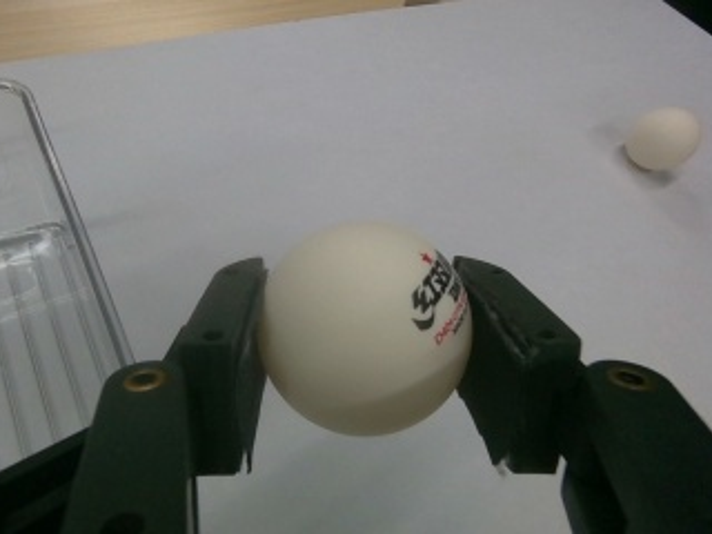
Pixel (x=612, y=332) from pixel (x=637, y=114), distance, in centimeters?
Around 21.1 cm, point to point.
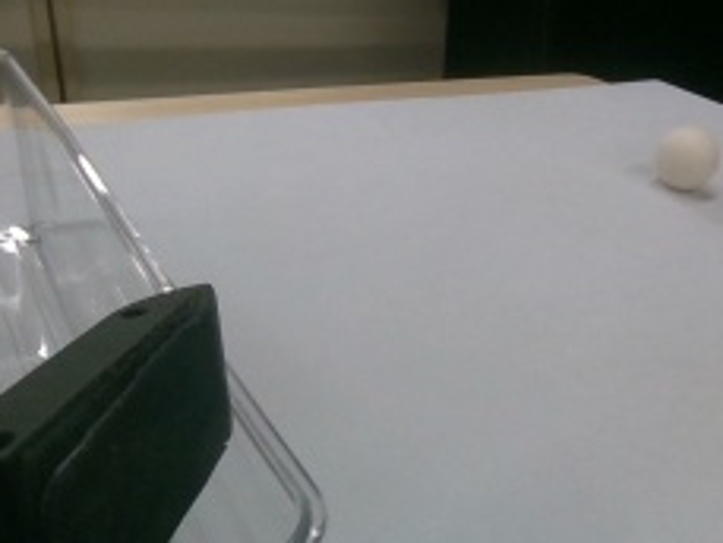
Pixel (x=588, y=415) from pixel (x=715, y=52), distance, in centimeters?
Around 93.0 cm, point to point.
